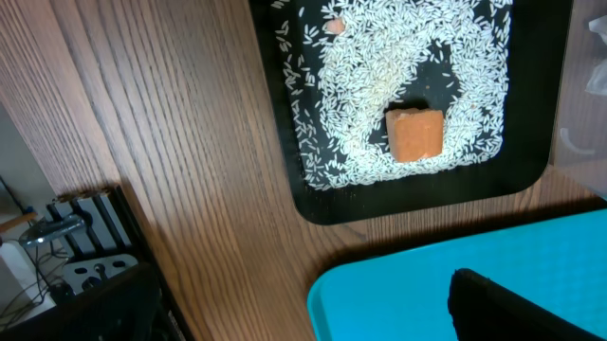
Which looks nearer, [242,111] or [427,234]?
[242,111]

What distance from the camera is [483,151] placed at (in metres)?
0.26

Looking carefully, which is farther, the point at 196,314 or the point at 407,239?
the point at 196,314

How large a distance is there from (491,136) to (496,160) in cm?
2.3

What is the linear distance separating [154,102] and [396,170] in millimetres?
201

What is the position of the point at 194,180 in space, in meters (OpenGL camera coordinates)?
(-0.093, -0.007, -0.261)

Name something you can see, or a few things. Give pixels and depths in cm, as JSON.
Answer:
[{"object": "black tray", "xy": [313, 203], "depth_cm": 26.5}]

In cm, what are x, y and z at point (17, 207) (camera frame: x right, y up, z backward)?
(-103.9, -13.1, -110.3)

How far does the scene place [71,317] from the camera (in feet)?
0.20

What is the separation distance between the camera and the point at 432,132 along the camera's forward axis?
0.23 m

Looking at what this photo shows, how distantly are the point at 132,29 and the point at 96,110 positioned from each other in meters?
0.07

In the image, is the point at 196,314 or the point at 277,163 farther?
the point at 196,314

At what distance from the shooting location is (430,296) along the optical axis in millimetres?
323

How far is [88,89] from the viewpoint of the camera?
0.23 m

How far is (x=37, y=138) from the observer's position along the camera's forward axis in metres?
0.24

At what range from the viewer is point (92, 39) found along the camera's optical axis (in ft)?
0.71

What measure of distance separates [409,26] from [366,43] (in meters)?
0.03

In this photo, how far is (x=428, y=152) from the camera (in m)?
0.23
